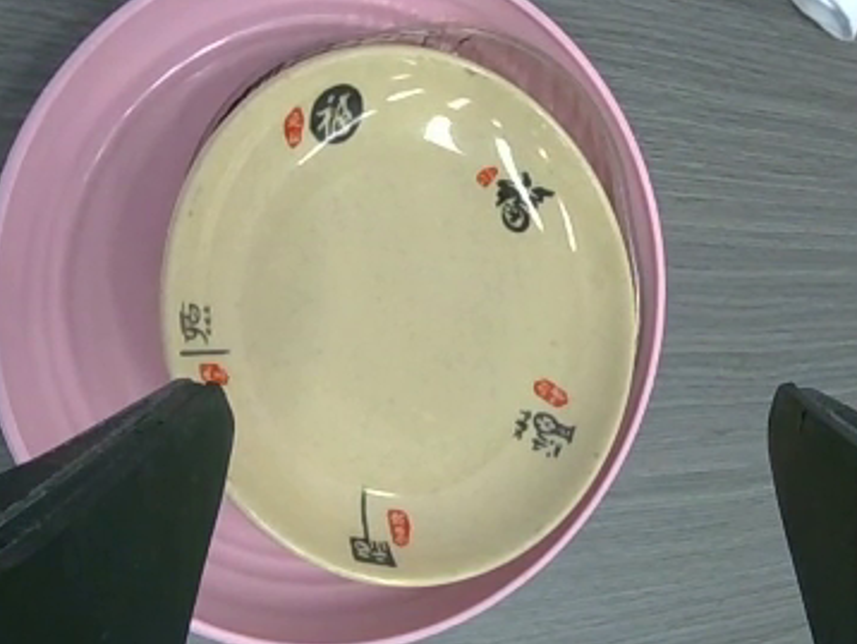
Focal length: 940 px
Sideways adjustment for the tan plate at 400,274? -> Left by 3.0 cm.
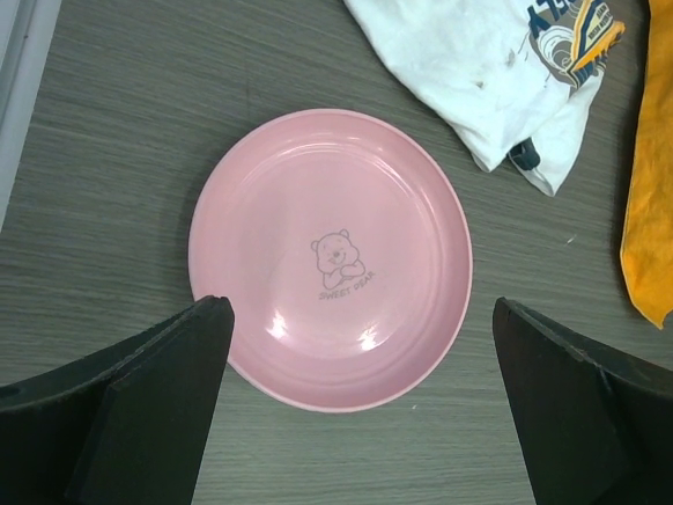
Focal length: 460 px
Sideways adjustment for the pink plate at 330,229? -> Left by 2.4 cm.
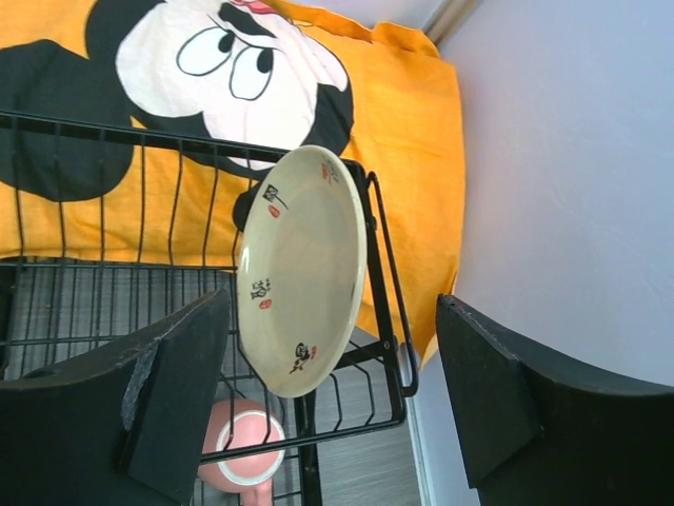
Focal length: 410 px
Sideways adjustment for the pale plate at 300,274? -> Left by 2.2 cm.
